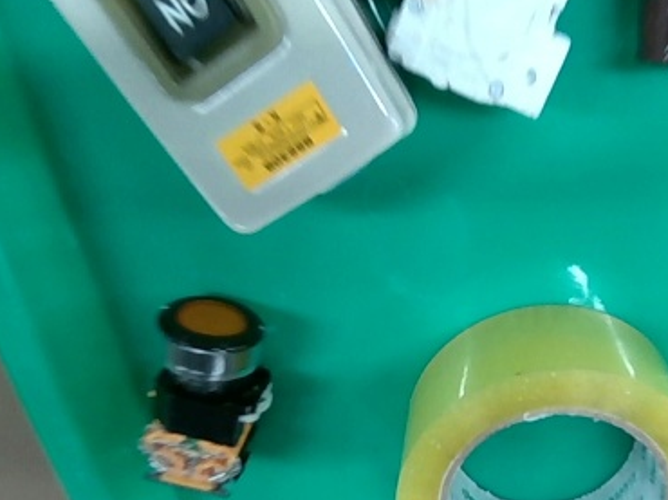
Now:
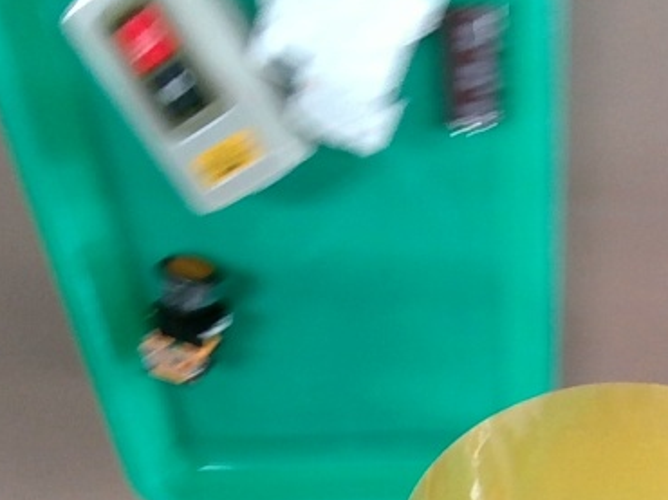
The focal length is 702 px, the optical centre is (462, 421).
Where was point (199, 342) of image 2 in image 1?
[233, 430]
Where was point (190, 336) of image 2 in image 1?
[217, 423]
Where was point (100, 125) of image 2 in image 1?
[51, 92]
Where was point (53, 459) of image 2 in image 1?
out of view
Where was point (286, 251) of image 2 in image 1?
[363, 283]
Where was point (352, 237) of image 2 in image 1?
[470, 256]
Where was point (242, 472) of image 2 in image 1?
out of view
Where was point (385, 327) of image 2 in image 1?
hidden
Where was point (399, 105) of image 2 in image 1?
[561, 33]
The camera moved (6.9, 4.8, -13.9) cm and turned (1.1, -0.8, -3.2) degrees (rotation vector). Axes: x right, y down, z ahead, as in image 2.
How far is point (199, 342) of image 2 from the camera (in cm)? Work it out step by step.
In image 1: (233, 430)
Lens distortion: small
With the camera's turn undone = (233, 430) rotated by (-1.1, 0.8, 3.2) degrees = (243, 431)
Shift in y = 431 − 342 = 89 px
Pixels from centre = 431 − 421 = 10 px
Depth = (focal length × move down − pixels from centre × move ahead) / shift = (702 × 4.8 − 10 × (-13.9)) / 89 = (3369.6 − (-139)) / 89 = 3508.6 / 89 = 39.4 cm
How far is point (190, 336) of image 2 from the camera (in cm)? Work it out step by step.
In image 1: (217, 423)
Lens distortion: small
With the camera's turn undone = (217, 423) rotated by (-1.1, 0.8, 3.2) degrees = (228, 423)
Shift in y = 423 − 336 = 87 px
Pixels from centre = 423 − 421 = 2 px
Depth = (focal length × move down − pixels from centre × move ahead) / shift = (702 × 4.8 − 2 × (-13.9)) / 87 = (3369.6 − (-27.8)) / 87 = 3397.4 / 87 = 39.1 cm
